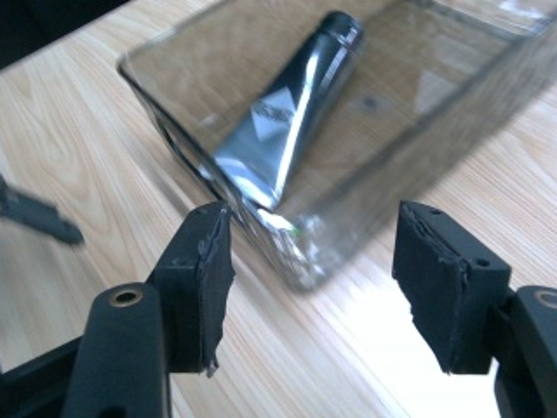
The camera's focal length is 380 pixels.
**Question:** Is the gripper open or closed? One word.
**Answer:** Open

**Question:** Could you estimate how far the surface at (291, 72) is from the camera?
**Answer:** Looks like 24.7 cm.

**Question:** Depth of the tube at (288, 122) from the viewer?
**Answer:** Maybe 23.7 cm.

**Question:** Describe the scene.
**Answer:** A black gripper is above a pale surface with a wood-grain pattern. Beyond its fingers is a see-through, brownish rectangular container with a shiny dark tube inside. Part of another dark object shows at the left edge.

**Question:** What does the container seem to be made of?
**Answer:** Clear, tinted plastic or glass

